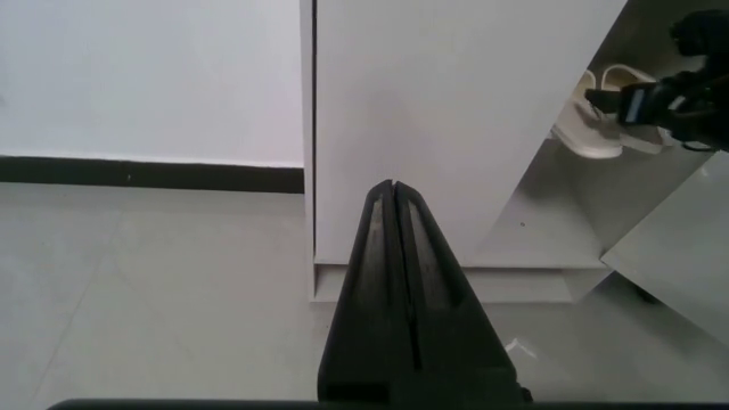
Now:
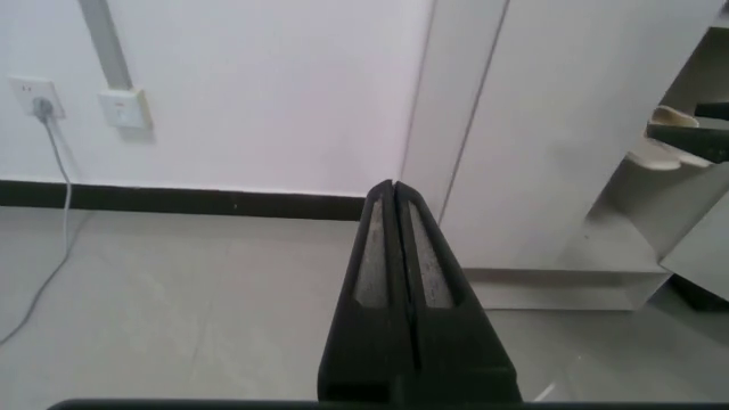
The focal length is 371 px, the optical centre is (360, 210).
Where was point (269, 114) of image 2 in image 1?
[130, 69]
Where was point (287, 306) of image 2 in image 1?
[165, 296]
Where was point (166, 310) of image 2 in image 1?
[23, 300]
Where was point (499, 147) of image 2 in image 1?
[354, 125]
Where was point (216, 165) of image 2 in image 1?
[87, 130]
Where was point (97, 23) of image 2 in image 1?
out of view
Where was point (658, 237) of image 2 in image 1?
[604, 227]
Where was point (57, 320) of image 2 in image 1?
out of view
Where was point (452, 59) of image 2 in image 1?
out of view
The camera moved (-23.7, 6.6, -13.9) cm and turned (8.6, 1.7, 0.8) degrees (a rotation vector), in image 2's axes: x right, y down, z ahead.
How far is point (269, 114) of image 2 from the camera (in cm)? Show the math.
Match in image 1: (130, 69)
Lens distortion: small
With the camera's turn undone = (130, 69) rotated by (-8.6, -1.7, -0.8) degrees = (123, 131)
Parallax in x = 123 - 269 = -146 px
Pixels from centre = 123 - 360 = -237 px
Depth = (focal length * move right - pixels from centre * move ahead) / parallax = (371 * (-23.7) - (-237) * (-13.9)) / (-146) = (-8792.7 - 3294.3) / (-146) = -12087 / (-146) = 82.8 cm
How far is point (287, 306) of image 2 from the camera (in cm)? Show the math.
Match in image 1: (165, 296)
Lens distortion: small
With the camera's turn undone = (165, 296) rotated by (-8.6, -1.7, -0.8) degrees = (142, 362)
Parallax in x = 142 - 287 = -145 px
Pixels from centre = 142 - 360 = -218 px
Depth = (focal length * move right - pixels from centre * move ahead) / parallax = (371 * (-23.7) - (-218) * (-13.9)) / (-145) = (-8792.7 - 3030.2) / (-145) = -11822.9 / (-145) = 81.5 cm
